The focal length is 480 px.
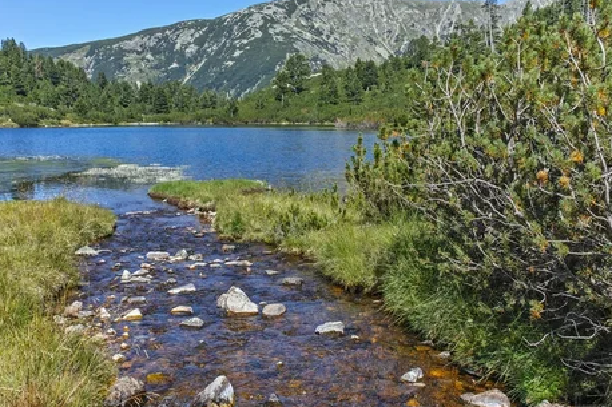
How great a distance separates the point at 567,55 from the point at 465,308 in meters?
5.02

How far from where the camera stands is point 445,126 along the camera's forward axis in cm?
902

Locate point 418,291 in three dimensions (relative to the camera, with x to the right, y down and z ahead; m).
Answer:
(2.51, 1.98, 10.85)

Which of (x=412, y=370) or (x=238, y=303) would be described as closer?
(x=412, y=370)

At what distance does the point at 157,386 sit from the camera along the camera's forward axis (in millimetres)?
7811

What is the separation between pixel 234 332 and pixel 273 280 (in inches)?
158

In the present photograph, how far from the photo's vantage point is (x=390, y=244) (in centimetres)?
1257

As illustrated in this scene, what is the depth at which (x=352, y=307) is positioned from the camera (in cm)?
1198

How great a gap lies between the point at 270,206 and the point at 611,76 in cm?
1681

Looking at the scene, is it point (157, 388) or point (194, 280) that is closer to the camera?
point (157, 388)

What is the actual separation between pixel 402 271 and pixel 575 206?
6.04 m

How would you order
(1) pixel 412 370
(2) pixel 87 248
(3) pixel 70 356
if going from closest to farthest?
1. (3) pixel 70 356
2. (1) pixel 412 370
3. (2) pixel 87 248

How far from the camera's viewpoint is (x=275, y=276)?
14597mm

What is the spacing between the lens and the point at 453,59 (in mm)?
9818

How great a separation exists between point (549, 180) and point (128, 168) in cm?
5236

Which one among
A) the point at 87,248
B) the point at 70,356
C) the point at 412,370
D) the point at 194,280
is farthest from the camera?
the point at 87,248

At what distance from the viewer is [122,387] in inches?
286

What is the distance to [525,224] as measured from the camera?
23.4ft

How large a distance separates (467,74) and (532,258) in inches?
139

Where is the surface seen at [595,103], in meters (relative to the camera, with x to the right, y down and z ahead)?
(2.92, -1.01, 5.10)

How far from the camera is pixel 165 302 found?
12075mm

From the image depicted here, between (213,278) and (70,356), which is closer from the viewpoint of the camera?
(70,356)

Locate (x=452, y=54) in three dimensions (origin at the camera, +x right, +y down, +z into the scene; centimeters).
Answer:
(287, -294, 979)
